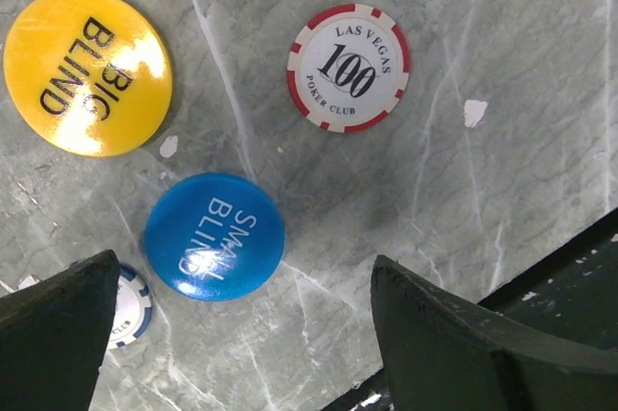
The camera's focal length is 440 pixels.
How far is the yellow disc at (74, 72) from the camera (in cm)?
13.2
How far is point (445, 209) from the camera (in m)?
0.17
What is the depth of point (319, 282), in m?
0.17
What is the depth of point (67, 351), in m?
0.11
